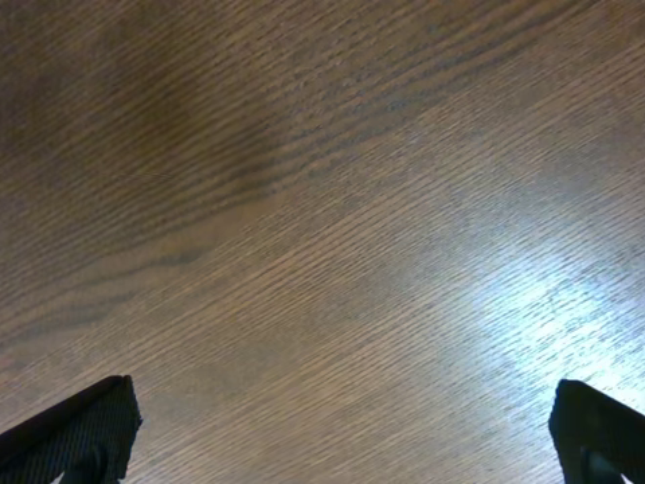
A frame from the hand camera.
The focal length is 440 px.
Q1. The point at (164,159) is how far from the camera? Report lengths in cm. Round it.
A1. Around 18 centimeters.

Q2. Along the viewing direction, how far away is the point at (403,315)? Report lengths in cm. Round it.
A2. Roughly 20 centimeters from the viewpoint.

Q3. Which is nearest the camera out of the point at (245,23) and the point at (184,344)?
A3. Looks like the point at (245,23).

Q4. camera to the point at (633,347) distance pls
Report lengths in cm. Round it.
A4. It's roughly 20 centimeters from the lens.

Q5. How much is the distance from the point at (245,23) to the point at (530,192)? Report lengths in cm. Round it.
A5. Around 14 centimeters.

Q6. In this picture, how far from the camera is the point at (530,192)? Report lengths in cm. Round it.
A6. I'd say 19 centimeters.

Q7. What's the depth to the point at (571,249)? Report lengths in cm. Round it.
A7. Approximately 19 centimeters.

Q8. How far apart, point to point, are the point at (184,344) and the point at (164,159)? Report lengths in cm. Round it.
A8. ~8 centimeters

